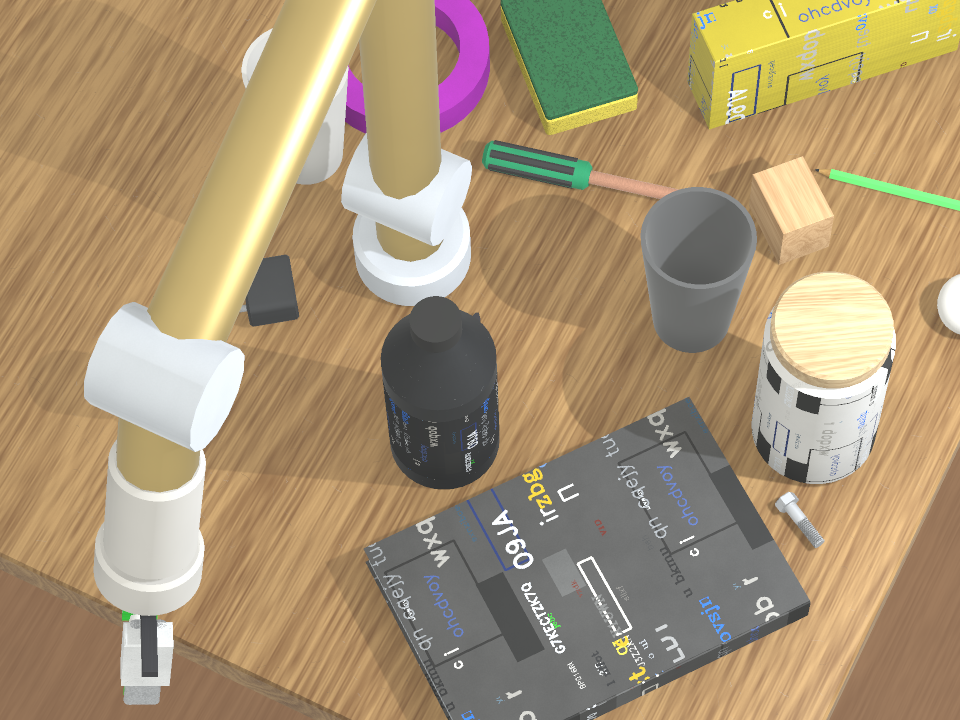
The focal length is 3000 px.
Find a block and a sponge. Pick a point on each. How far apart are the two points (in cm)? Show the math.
Block: at (791, 210), depth: about 189.0 cm
Sponge: at (569, 61), depth: about 196.1 cm
Difference in the image plane: about 17.1 cm
Depth difference = 196.1 - 189.0 = 7.1 cm
Distance = sqrt(difference in the image plane^2 + depth difference^2) = sqrt(17.1^2 + 7.1^2) = 18.5 cm
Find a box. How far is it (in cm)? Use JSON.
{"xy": [807, 48], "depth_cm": 191.6}
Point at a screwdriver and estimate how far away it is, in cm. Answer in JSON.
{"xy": [559, 170], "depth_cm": 193.2}
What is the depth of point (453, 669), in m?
1.779
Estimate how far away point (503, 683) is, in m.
1.775
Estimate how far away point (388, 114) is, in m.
1.734
